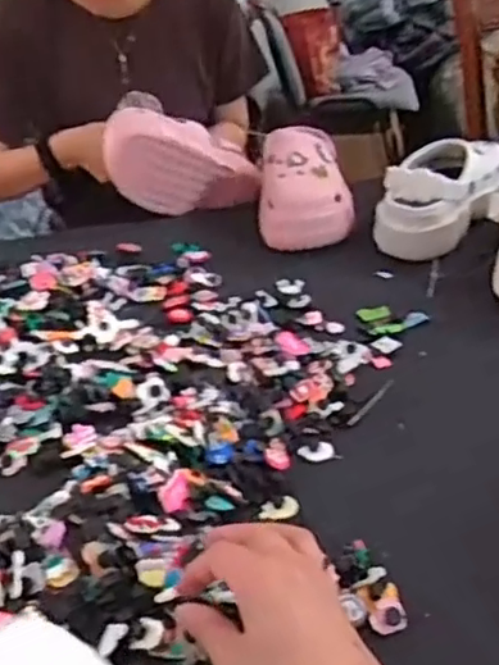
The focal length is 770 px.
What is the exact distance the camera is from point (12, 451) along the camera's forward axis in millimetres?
640

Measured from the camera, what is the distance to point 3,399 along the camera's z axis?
0.69 metres

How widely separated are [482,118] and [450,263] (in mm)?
810

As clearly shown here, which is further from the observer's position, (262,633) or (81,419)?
(81,419)

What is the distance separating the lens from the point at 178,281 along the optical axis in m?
0.88

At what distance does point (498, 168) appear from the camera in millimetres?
956

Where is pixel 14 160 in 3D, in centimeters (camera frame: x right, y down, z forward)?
(-33.3, -24.4, 109.9)

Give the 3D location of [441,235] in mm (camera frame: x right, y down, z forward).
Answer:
(211, -107, 849)

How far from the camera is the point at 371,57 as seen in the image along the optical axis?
2.49 meters

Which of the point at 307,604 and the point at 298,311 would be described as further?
the point at 298,311

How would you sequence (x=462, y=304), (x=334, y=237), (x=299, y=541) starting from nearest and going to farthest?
(x=299, y=541), (x=462, y=304), (x=334, y=237)

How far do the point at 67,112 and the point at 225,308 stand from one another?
0.52 metres

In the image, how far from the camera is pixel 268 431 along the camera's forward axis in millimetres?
638

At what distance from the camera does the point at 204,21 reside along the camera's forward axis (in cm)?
119.0

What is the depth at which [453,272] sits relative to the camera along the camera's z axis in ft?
2.72

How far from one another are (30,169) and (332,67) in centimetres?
161.4

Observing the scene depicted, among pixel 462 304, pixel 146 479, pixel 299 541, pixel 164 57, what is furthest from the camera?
pixel 164 57

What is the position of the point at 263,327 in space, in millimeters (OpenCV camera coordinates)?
(14, -5, 777)

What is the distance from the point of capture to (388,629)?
479 mm

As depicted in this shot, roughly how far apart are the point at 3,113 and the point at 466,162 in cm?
70.4

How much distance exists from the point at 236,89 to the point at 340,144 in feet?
4.11

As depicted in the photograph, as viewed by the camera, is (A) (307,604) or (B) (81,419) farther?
(B) (81,419)

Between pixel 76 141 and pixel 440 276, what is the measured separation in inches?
20.74
